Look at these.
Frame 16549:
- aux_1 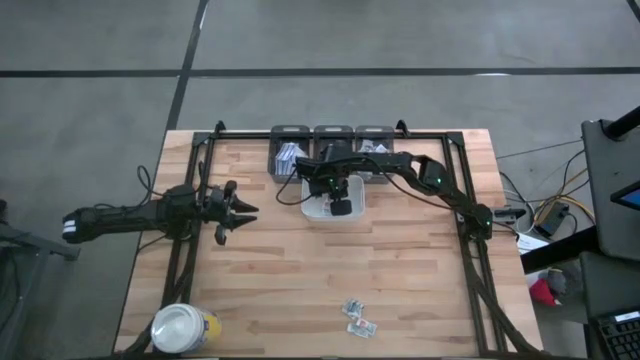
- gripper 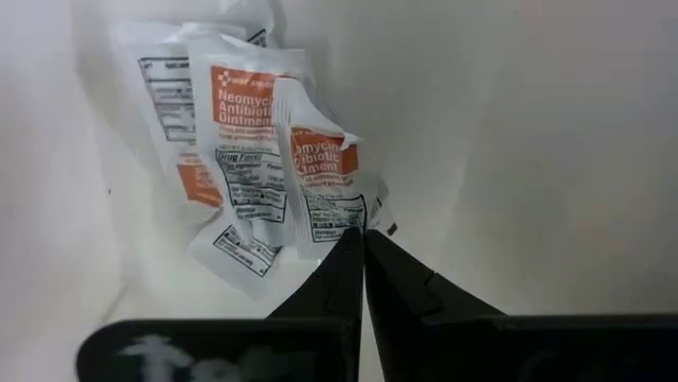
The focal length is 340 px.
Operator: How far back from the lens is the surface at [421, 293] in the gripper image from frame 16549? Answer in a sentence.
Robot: That's 6.6 centimeters.
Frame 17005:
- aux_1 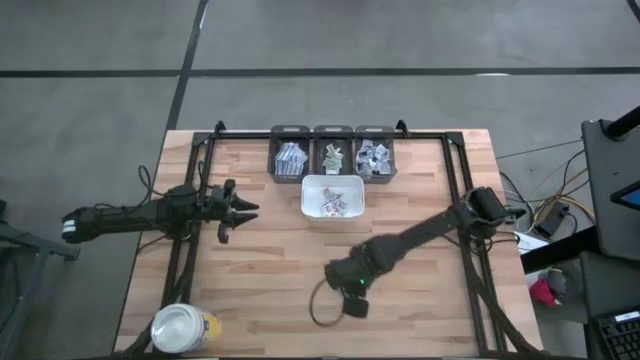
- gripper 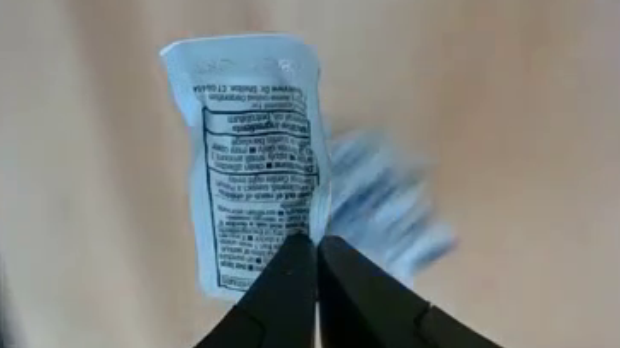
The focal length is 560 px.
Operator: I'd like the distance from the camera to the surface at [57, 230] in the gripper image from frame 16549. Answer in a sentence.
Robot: The surface at [57, 230] in the gripper image from frame 16549 sits about 12.7 centimeters away.
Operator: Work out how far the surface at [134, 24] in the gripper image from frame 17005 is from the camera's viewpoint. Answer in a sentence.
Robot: The camera is 18.7 centimeters from the surface at [134, 24] in the gripper image from frame 17005.
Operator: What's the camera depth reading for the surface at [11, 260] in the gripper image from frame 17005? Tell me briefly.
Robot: Roughly 22.1 centimeters.
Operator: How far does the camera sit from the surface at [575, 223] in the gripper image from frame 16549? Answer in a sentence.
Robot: I'd say 13.1 centimeters.
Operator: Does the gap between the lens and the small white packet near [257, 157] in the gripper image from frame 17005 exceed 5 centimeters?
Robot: yes
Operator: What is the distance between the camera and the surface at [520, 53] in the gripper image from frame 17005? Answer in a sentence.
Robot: The depth is 16.2 centimeters.
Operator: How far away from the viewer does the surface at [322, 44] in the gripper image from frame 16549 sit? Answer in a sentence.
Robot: The camera is 10.0 centimeters from the surface at [322, 44] in the gripper image from frame 16549.
